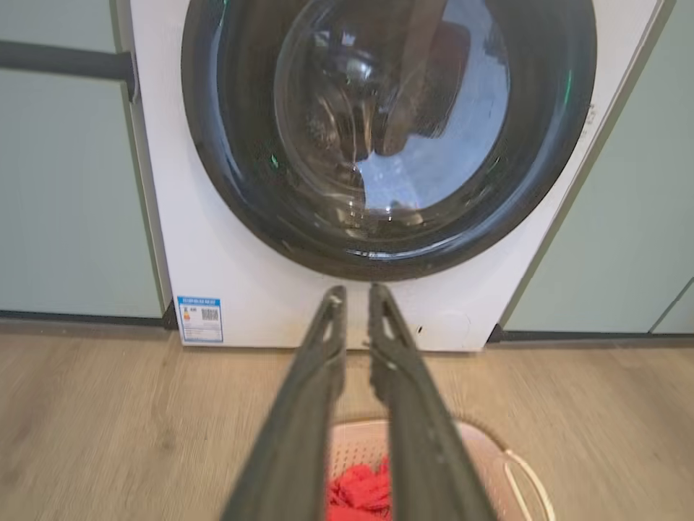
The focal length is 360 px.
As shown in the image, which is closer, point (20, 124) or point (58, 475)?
point (20, 124)

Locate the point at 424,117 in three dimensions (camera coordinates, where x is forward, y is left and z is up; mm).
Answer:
(476, -108, 197)

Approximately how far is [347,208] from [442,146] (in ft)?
0.539

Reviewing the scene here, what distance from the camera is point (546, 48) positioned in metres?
0.395

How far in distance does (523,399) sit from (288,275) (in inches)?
21.56

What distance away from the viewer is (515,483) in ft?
1.423

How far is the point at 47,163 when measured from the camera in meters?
0.465

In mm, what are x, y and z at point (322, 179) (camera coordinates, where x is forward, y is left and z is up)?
(511, 36, 117)

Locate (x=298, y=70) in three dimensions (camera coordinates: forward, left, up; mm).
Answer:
(424, 58, 231)

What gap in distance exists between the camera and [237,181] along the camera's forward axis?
1.524ft

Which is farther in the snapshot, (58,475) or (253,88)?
(58,475)

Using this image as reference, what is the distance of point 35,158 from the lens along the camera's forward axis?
0.461m

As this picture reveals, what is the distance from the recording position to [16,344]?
67.7 cm

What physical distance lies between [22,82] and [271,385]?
565 millimetres

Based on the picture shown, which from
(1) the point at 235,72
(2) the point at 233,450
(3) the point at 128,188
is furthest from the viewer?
(2) the point at 233,450

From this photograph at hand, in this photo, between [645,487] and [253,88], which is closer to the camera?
[253,88]

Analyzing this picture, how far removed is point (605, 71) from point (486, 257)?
0.318 meters

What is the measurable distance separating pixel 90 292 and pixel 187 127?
362mm

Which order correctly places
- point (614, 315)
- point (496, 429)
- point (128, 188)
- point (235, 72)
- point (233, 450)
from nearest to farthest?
point (235, 72), point (128, 188), point (233, 450), point (496, 429), point (614, 315)

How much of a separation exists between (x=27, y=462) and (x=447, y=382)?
27.76 inches

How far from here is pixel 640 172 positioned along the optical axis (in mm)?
554

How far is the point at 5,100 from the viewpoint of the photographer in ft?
1.361

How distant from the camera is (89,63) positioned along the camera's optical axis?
39.7 centimetres
